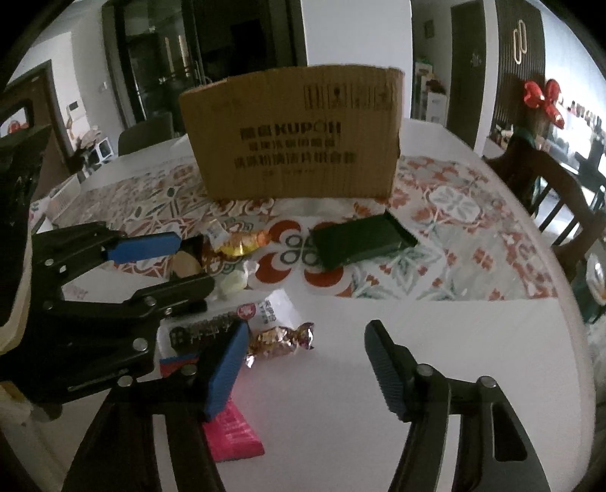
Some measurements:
<question>Find the distance between the spot at [432, 165] and the camera. (Unit: centimeters) Format: JSON</question>
<answer>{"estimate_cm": 31.5}</answer>
<question>Locate the table with one point. Format: JSON</question>
<answer>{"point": [416, 340]}</answer>
<question>How far is the spot at [227, 426] located from the spot at [376, 94] in centimeters? Format: JSON</question>
<answer>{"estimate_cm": 27.3}</answer>
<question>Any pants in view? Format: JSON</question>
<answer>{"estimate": false}</answer>
